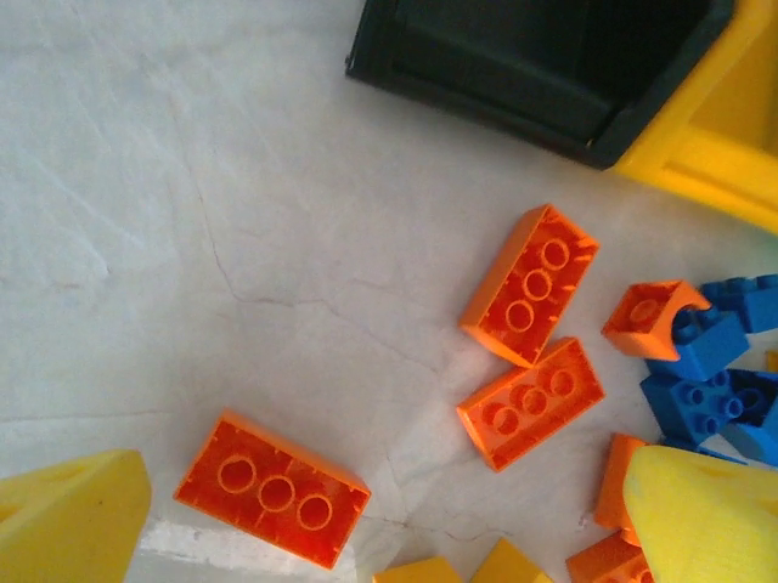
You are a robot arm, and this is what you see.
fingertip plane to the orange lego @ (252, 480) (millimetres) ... 55
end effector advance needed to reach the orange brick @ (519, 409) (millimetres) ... 99
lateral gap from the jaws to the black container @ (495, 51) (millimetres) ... 42 right
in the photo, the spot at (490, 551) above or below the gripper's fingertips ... below
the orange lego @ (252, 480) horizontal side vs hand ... left
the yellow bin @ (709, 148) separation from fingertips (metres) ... 0.203
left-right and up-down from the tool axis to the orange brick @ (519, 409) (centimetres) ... 6.1 right / 6.7 down
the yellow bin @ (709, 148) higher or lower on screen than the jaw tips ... higher
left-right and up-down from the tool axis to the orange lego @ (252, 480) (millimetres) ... 47 left / 62 down
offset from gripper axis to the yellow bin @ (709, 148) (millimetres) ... 140 right / 39 up
